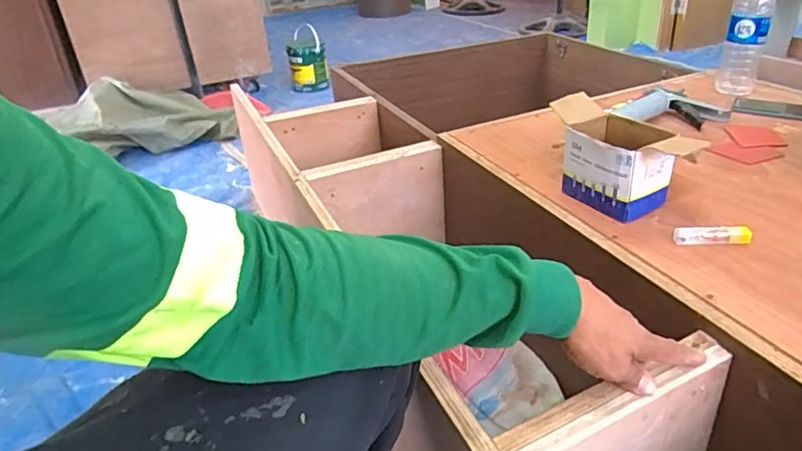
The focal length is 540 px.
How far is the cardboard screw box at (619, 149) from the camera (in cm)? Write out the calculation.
Edge pixels: (551, 103), (695, 160)
Real size ≈ 22.0 cm
Apparent size = √((695 - 551)² + (160 - 103)²) = 155 px
Distance from the camera = focal length × real size / apparent size = 540 × 22.0 / 155 = 76.6 cm
